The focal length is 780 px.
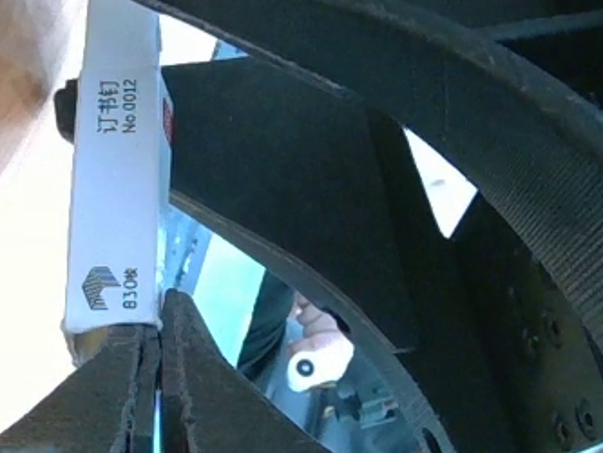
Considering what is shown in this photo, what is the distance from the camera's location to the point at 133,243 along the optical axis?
0.13 meters

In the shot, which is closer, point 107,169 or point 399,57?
point 399,57

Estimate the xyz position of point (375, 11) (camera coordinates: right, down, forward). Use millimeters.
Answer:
(8, -25, 95)

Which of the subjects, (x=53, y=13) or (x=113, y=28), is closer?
(x=113, y=28)

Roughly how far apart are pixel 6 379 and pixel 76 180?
0.310ft

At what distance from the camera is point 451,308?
0.545 ft

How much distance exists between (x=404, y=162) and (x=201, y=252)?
259mm

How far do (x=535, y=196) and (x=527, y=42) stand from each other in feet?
0.06

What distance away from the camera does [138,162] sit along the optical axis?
134mm

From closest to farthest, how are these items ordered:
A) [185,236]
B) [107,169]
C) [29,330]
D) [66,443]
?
1. [66,443]
2. [107,169]
3. [29,330]
4. [185,236]

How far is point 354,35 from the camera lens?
0.322 ft

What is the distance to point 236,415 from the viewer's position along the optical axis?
88mm

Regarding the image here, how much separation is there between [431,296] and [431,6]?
0.08 meters

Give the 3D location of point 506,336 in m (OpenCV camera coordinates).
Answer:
(0.037, 0.020, 0.155)

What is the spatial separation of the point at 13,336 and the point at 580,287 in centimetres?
15.0

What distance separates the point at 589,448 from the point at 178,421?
0.08 meters

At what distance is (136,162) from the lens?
0.441ft

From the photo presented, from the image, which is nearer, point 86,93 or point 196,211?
point 86,93

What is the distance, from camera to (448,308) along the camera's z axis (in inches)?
6.54

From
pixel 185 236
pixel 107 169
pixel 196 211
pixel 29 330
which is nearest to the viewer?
pixel 107 169

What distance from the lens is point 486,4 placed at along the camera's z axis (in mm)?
106

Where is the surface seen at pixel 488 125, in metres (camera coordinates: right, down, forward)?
(0.020, -0.011, 0.093)

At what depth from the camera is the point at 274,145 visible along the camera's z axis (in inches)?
6.91
